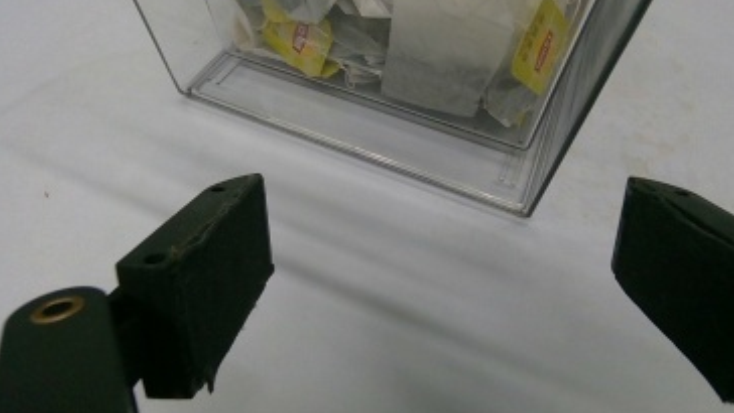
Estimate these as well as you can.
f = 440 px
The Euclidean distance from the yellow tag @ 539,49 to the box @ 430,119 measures 52 mm.
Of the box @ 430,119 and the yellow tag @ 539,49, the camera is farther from the box.
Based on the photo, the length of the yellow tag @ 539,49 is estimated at 26 mm.
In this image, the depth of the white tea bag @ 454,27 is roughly 141 mm.
